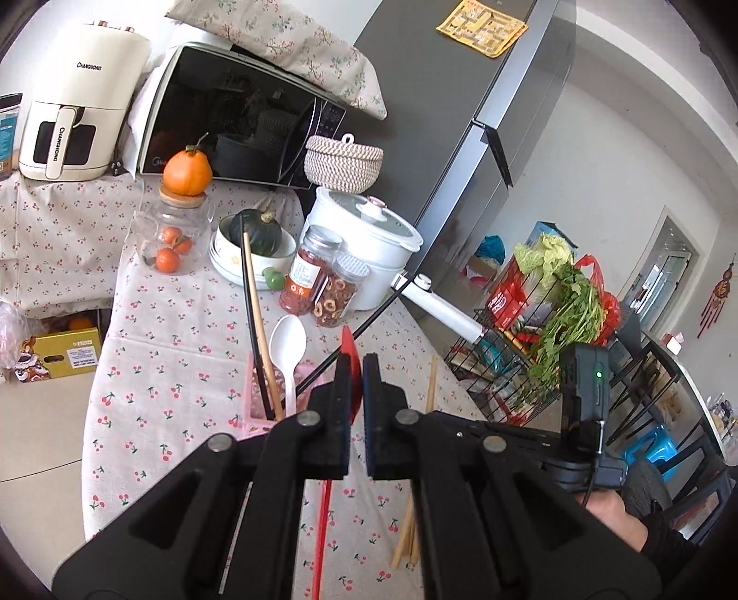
What's the depth of pixel (299, 209) in this frame, in mm?
Estimated at 783 millimeters.
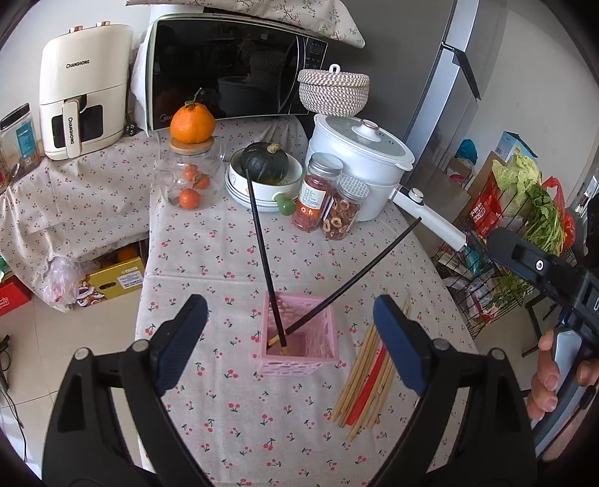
What's the depth of pixel (329, 78) in this frame, in mm?
Estimated at 383 millimeters.
